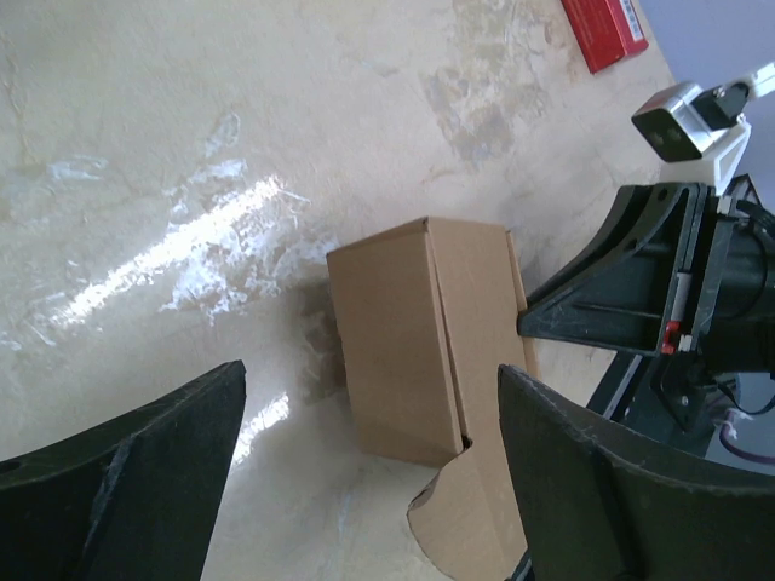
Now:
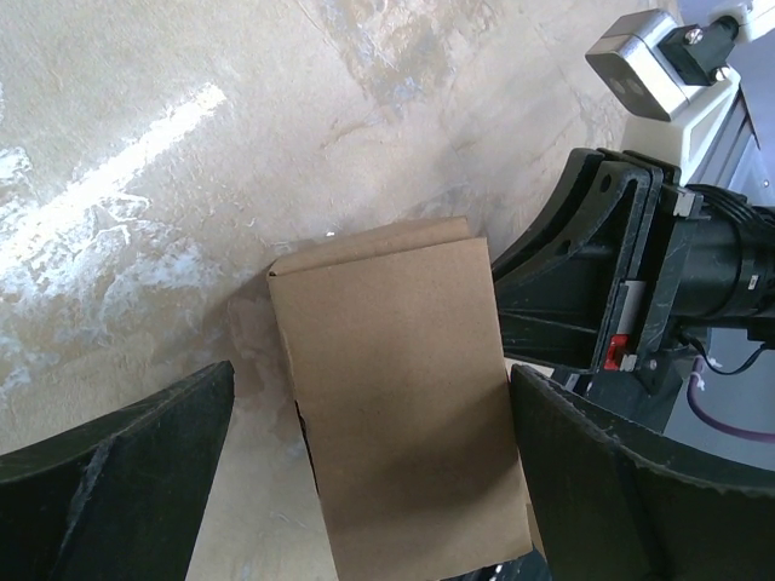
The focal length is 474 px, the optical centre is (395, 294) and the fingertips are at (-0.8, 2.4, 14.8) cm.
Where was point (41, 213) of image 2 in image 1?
[250, 200]
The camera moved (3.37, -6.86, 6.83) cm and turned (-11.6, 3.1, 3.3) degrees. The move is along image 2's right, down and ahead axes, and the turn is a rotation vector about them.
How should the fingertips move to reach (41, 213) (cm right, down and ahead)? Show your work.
In image 1: (250, 200)
Lens distortion: small
Corrected for the turn = (250, 200) rotated by (11.6, -3.1, -3.3) degrees = (203, 102)
Shift in x = 203 - 41 = 162 px
Pixels from centre = 203 - 395 = -192 px
Depth = (focal length · move right - pixels from centre · move ahead) / shift = (474 · 3.37 - (-192) · 6.83) / 162 = (1597.38 - (-1311.36)) / 162 = 2908.74 / 162 = 18.0 cm
Right of the camera ≈ -13.6 cm
Down from the camera ≈ -3.1 cm
From the fingertips = (right, down, depth) - fingertips = (-13.6, -3.1, 18.0) - (-0.8, 2.4, 14.8) = (-12.8, -5.5, 3.2) cm
Would the fingertips close on that exact spot? no
